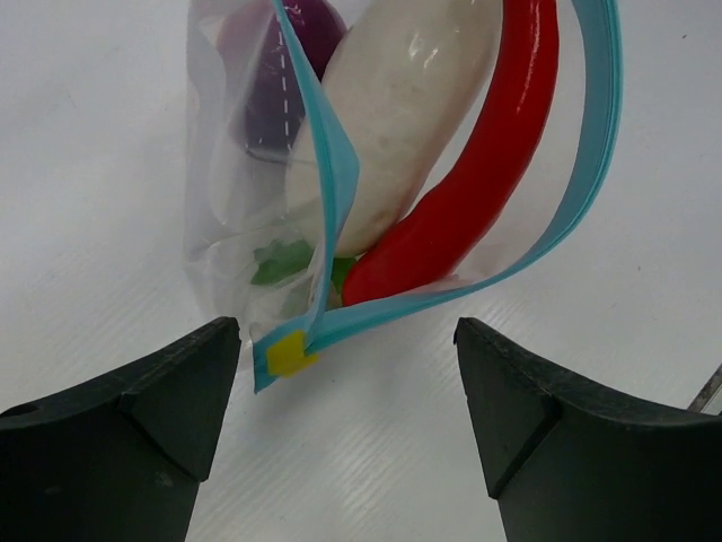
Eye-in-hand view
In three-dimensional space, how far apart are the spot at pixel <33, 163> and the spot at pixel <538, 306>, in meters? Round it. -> approximately 0.29m
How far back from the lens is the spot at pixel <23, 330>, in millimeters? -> approximately 224mm
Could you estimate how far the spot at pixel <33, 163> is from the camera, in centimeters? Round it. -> approximately 24cm
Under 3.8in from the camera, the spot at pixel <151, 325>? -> no
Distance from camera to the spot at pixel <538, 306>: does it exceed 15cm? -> yes
